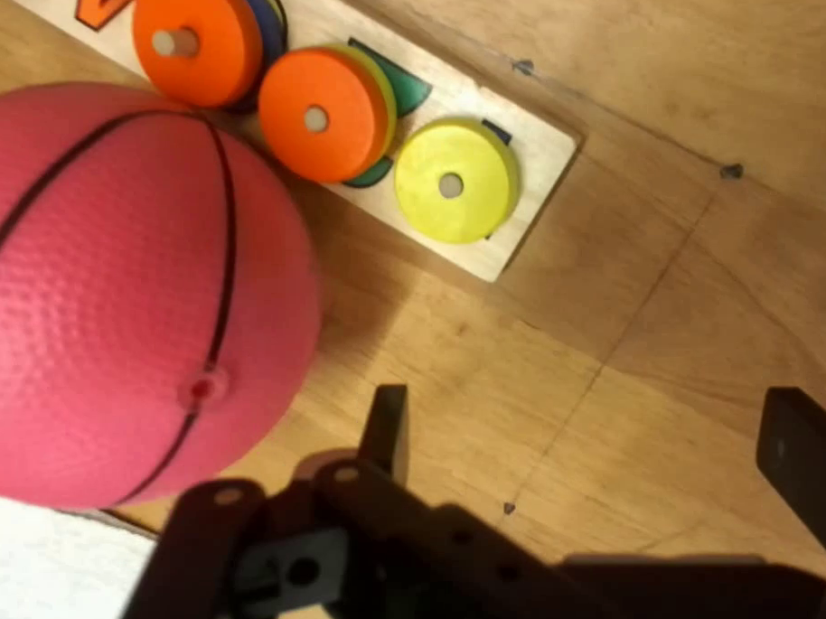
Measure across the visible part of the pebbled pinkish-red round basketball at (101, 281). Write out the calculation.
Actual size ≈ 10.6 cm
Edge pixels: (101, 82), (101, 508)
Apparent size = 508 - 82 = 426 px
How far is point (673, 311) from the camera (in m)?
0.22
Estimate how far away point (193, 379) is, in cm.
15.6
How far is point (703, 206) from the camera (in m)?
0.20
